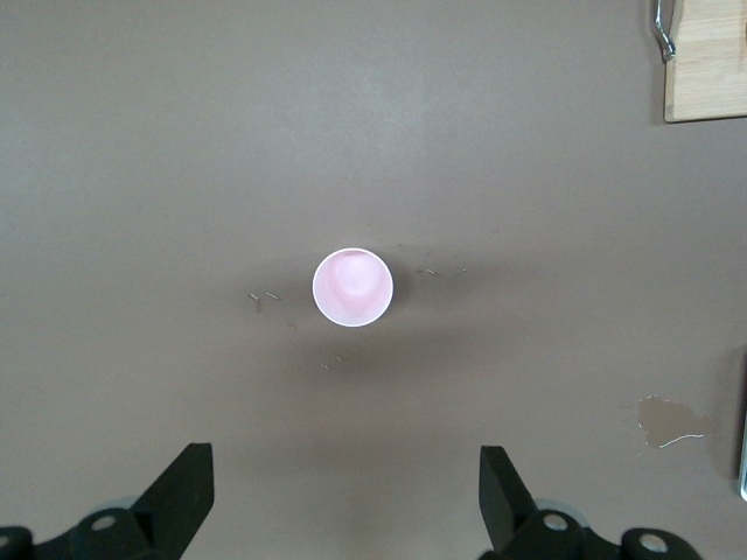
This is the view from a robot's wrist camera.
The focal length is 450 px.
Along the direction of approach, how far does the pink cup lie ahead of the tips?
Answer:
0.343 m.
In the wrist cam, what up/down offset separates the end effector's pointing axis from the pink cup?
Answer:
0.032 m up.
